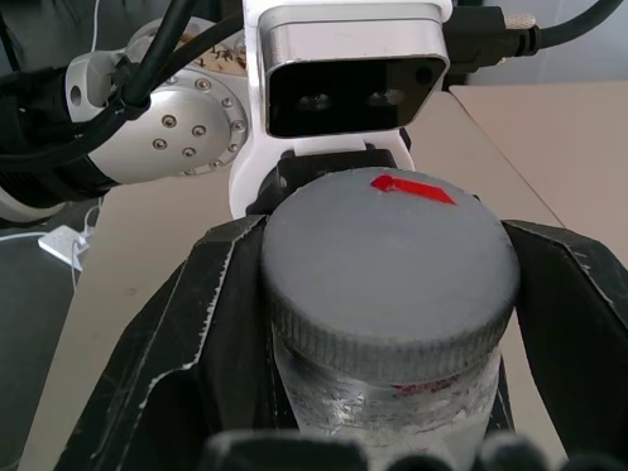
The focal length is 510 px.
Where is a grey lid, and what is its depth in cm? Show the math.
Location: (393, 284)
Opposite edges: (262, 261), (517, 290)
Apparent size = √((517 − 262)² + (290 − 261)²) = 257 px
True size ≈ 4.3 cm
Depth = focal length × true size / apparent size = 510 × 4.3 / 257 = 8.5 cm
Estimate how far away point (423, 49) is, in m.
0.109
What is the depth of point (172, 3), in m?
0.117
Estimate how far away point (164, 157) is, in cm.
22.7
